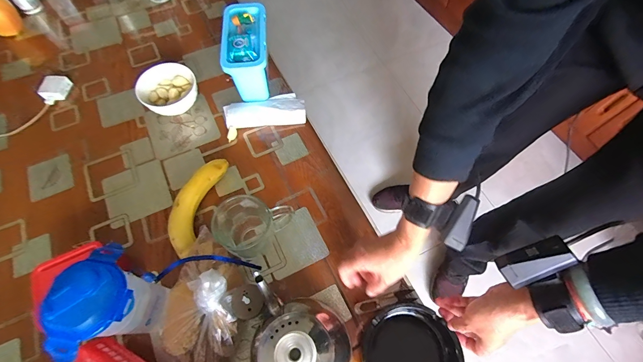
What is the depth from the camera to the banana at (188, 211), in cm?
55.9
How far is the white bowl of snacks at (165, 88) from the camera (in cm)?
65.0
